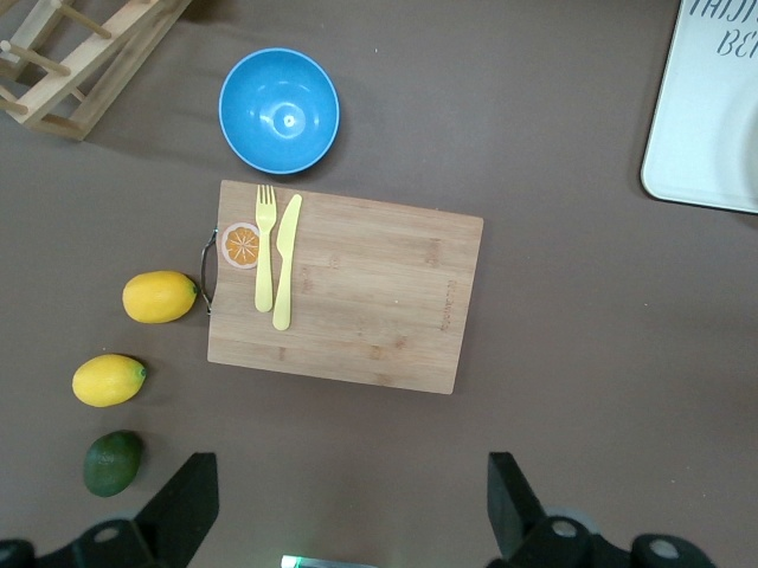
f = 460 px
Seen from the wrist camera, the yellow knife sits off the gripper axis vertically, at 3.5 inches up.
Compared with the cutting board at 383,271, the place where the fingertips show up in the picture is lower.
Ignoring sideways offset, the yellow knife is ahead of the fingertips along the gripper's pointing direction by 16.5 inches.
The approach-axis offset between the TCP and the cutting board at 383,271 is 16.9 inches.
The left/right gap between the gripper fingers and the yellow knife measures 4.4 inches to the left.
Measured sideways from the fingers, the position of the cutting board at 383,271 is 0.4 inches to the right.
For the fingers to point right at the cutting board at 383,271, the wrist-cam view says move up.
